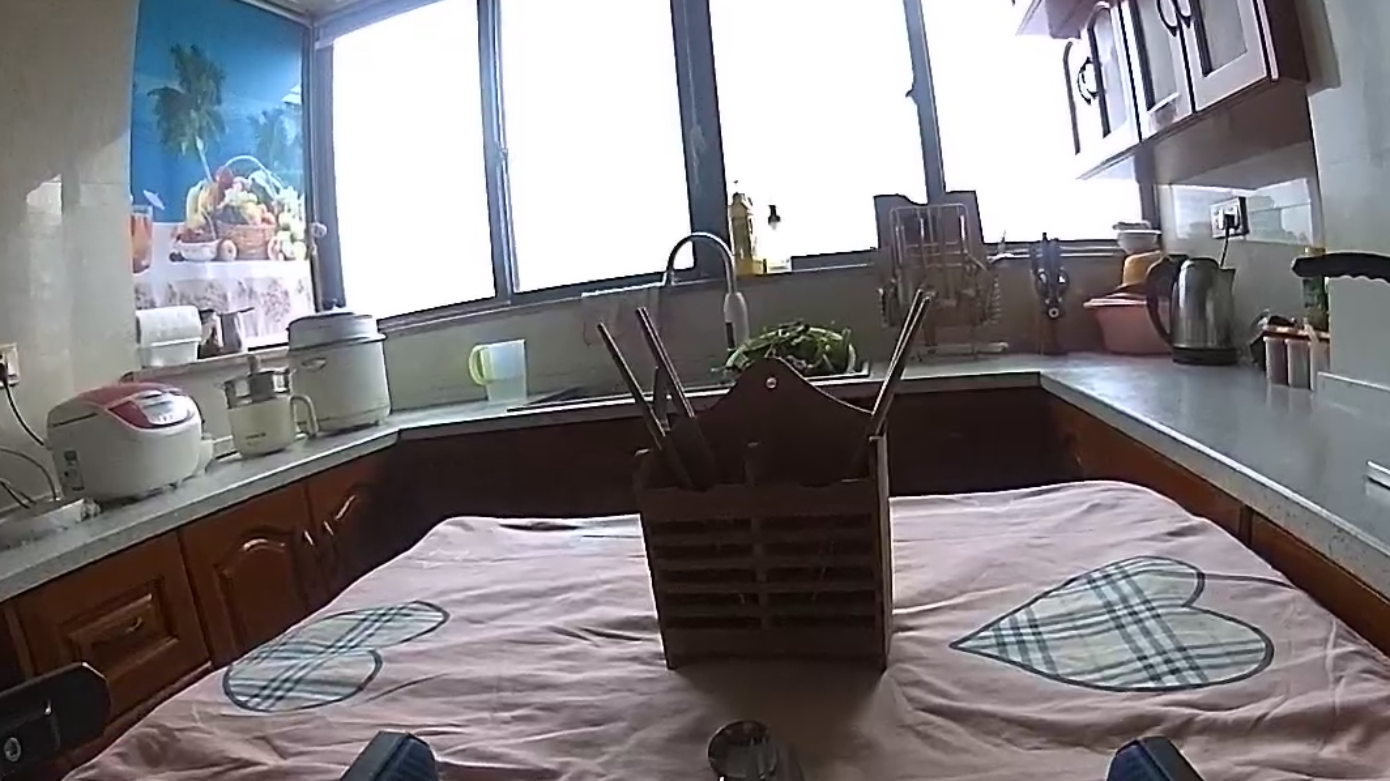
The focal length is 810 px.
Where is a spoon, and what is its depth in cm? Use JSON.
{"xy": [732, 749], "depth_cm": 38.2}
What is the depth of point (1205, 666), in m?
0.403
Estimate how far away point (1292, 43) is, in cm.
80.7
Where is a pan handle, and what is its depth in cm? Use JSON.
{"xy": [1341, 265], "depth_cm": 55.7}
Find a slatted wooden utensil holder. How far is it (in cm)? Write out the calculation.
Position in the image: (760, 566)
Endpoints: (641, 519), (889, 514)
Size in the image = √((889 - 641)² + (519 - 514)²) = 248 px
Actual size ≈ 15.1 cm
Depth = focal length · actual size / size in the image = 810 · 15.1 / 248 = 49.3 cm
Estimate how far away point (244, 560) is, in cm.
122.6
